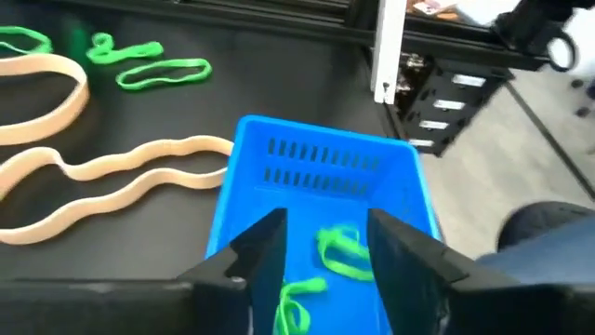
(1) From this vantage point, how far off is the blue basket seen at column 320, row 177 (inches)? Digits only.
Solution: 8.1
(2) From the surface at column 284, row 124, how far is the surface at column 358, row 253 (inches)? Digits only.
Solution: 3.7
(3) What's the distance to the surface at column 575, row 261 from the camera position (inches)? Digits only.
Solution: 15.8
(4) Work out which of the surface at column 403, row 299 and the surface at column 5, row 154 is closer to the camera.
Solution: surface at column 403, row 299
(5) Where along the depth axis is the surface at column 358, row 253, counting from the camera (inches)? Digits only.
Solution: 7.7
